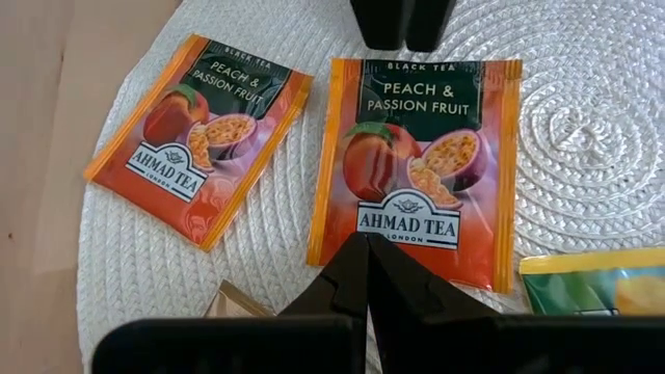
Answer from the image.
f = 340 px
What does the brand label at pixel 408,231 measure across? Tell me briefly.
The width across the brand label at pixel 408,231 works out to 17mm.
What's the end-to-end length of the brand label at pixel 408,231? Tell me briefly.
The longest side of the brand label at pixel 408,231 is approximately 30mm.
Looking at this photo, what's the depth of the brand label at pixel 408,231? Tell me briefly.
Looking through the camera, the brand label at pixel 408,231 is about 101mm away.
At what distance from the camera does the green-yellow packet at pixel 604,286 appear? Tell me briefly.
The green-yellow packet at pixel 604,286 is at a depth of 94mm.
